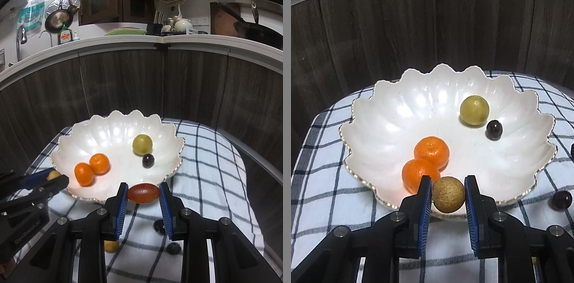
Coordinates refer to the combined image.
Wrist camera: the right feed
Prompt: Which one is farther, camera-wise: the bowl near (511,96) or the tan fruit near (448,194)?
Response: the bowl

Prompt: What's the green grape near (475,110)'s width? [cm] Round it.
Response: 5cm

